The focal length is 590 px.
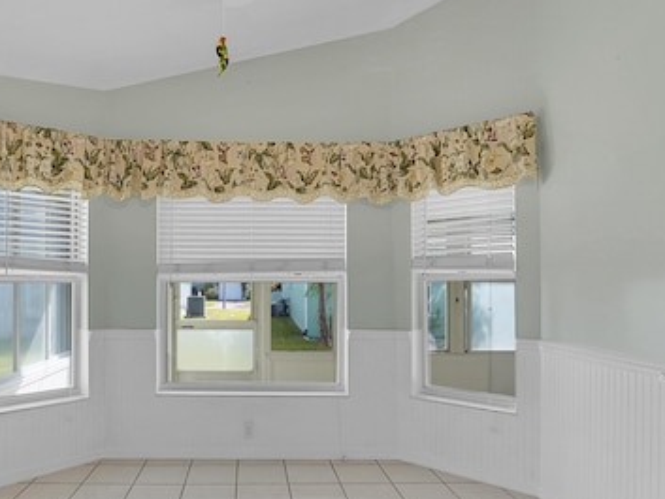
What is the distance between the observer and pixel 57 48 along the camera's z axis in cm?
322

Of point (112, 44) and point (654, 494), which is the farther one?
point (112, 44)

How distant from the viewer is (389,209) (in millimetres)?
4075

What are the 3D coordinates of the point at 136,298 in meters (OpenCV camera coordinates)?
(-1.34, 0.33, 3.84)

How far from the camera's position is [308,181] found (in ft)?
13.0

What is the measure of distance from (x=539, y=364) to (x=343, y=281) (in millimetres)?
1304

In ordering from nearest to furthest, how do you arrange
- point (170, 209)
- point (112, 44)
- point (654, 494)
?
1. point (654, 494)
2. point (112, 44)
3. point (170, 209)

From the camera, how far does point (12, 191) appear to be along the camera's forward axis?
132 inches

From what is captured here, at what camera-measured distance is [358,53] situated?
13.4 ft

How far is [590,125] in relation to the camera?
309 cm

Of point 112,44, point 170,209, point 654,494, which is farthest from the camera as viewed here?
point 170,209

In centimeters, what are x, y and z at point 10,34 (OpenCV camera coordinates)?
(-172, -115, 298)

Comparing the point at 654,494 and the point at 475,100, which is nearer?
the point at 654,494

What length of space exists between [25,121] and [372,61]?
2.28m

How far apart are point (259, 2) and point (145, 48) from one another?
2.43 feet

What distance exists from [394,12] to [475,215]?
1362 mm

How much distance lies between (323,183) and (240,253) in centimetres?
72

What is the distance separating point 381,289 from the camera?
4051 millimetres

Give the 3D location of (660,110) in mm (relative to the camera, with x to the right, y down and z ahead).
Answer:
(1280, -547, 2622)

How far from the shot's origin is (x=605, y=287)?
295cm

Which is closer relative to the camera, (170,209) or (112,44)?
(112,44)

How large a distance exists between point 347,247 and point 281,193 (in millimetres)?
581

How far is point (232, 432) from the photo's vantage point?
391cm
